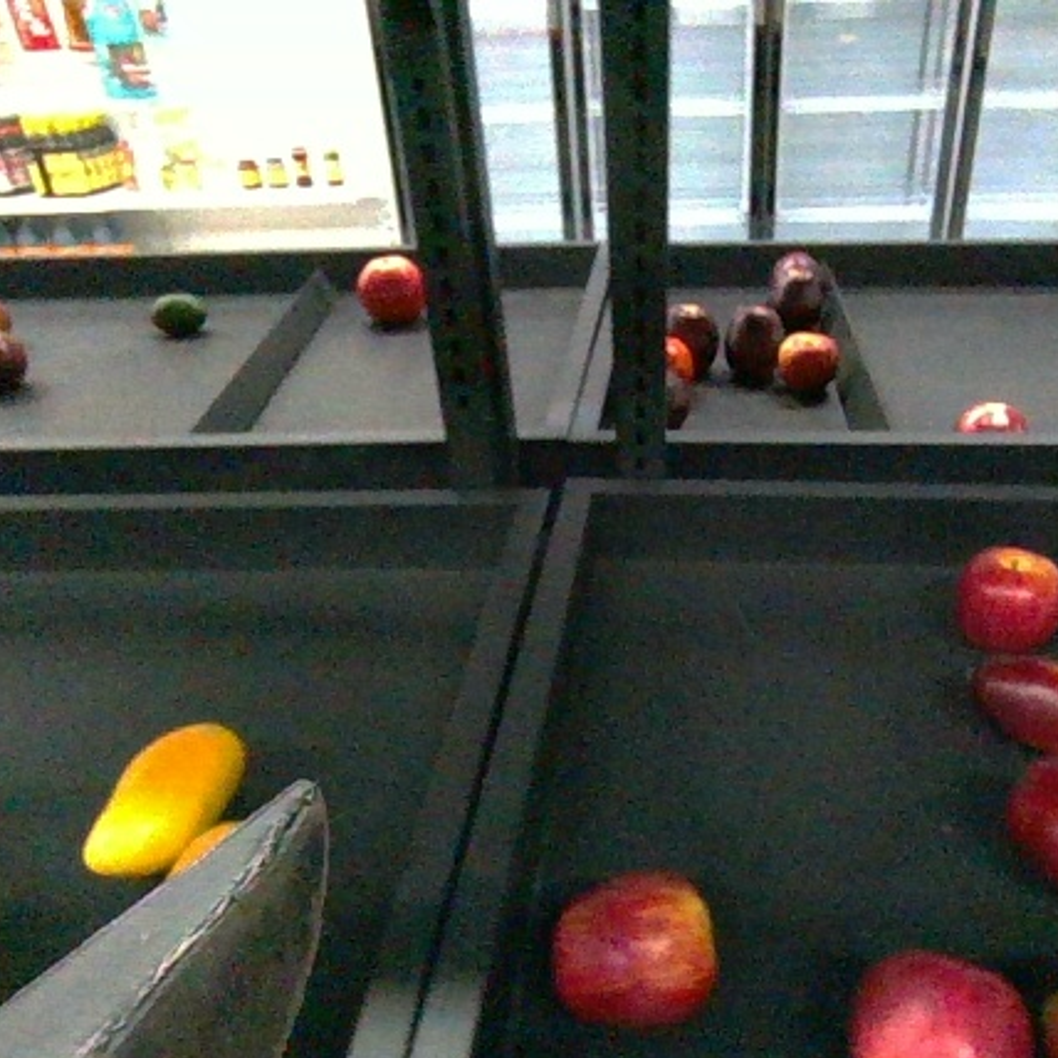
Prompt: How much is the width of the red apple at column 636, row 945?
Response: Probably around 83 millimetres.

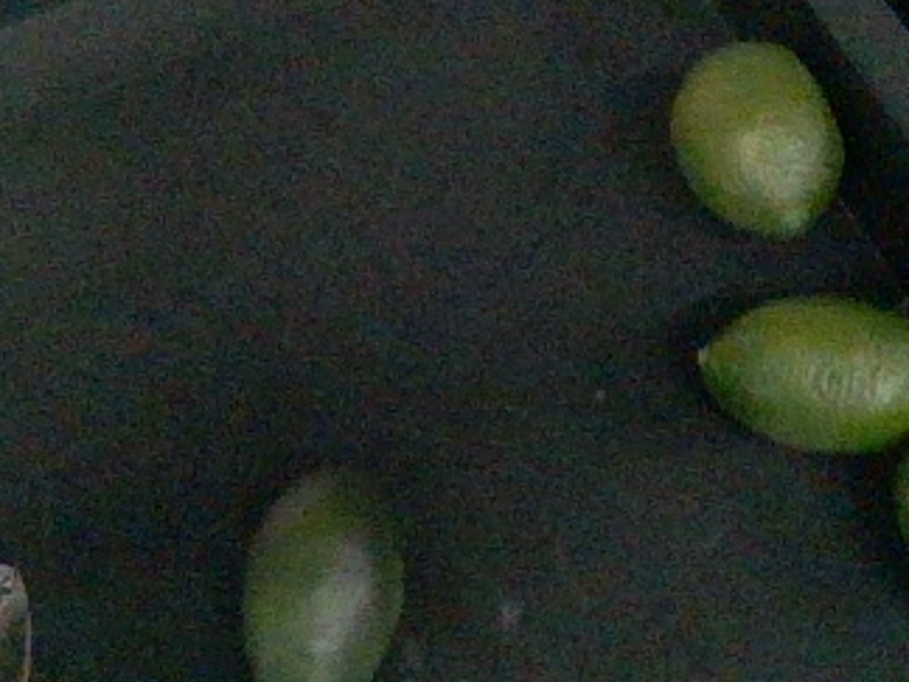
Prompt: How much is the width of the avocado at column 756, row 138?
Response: Probably around 62 millimetres.

